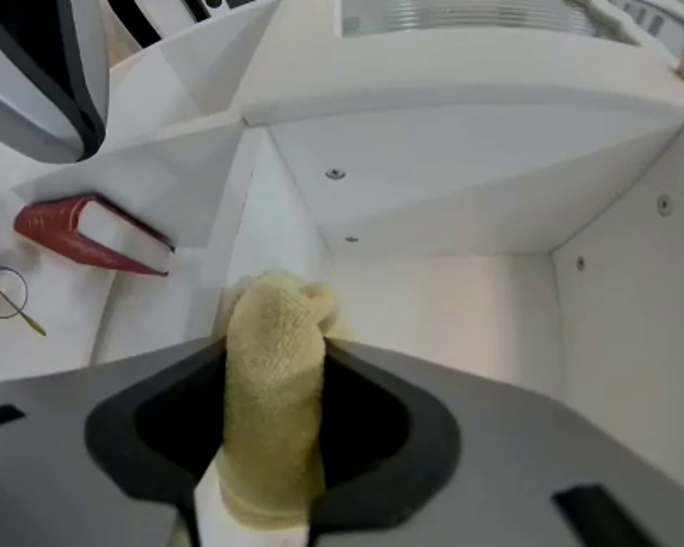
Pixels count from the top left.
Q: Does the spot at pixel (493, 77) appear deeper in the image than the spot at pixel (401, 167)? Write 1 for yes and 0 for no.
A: 0
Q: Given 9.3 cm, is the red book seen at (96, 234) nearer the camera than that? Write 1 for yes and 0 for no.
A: 0
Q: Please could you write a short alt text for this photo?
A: A robot gripper holds a yellow cloth near an empty white compartment, with a red book off to the left.
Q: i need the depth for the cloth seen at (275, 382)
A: The camera sees the cloth seen at (275, 382) at a depth of 7.9 cm.
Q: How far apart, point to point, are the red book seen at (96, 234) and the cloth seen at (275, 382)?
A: The estimated distance from the cloth seen at (275, 382) to the red book seen at (96, 234) is 30.9 cm.
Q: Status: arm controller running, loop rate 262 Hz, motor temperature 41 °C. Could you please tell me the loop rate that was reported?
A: 262 Hz
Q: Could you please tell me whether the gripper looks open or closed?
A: The gripper appears to be closed around the item it is holding.
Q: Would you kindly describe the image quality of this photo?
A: The photo is reasonably lit but somewhat soft and lacking in fine detail.
